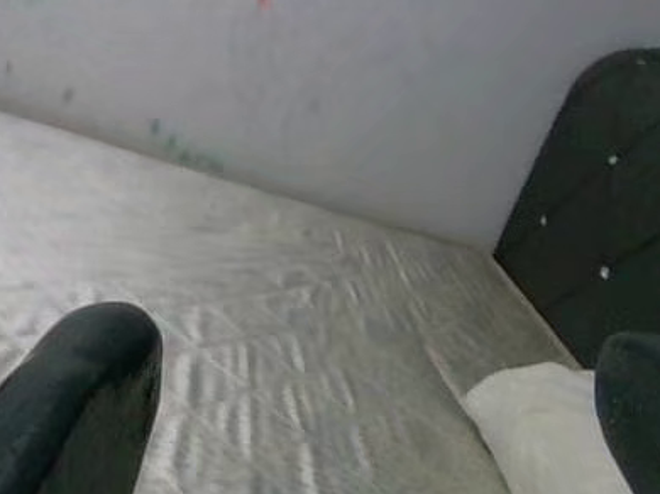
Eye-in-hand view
[request] What's the depth to pixel (589, 479) (meters)?
[reply] It's 0.699 m away.
[request] Work out how far pixel (374, 340) is from the camera's viewpoint. [meters]
[reply] Depth: 1.033 m.
[request] What's the distance from my viewpoint to pixel (427, 273) (meters)?
[reply] It's 1.369 m away.
[request] What's the depth to pixel (49, 471) (meters)?
[reply] About 0.063 m from the camera.
[request] How far is pixel (48, 381) from me, looking through this camera (meters)?
[reply] I'd say 0.073 m.
[request] what is distance between pixel (49, 471) and pixel (63, 139)
[meters]
[reply] Approximately 1.383 m.
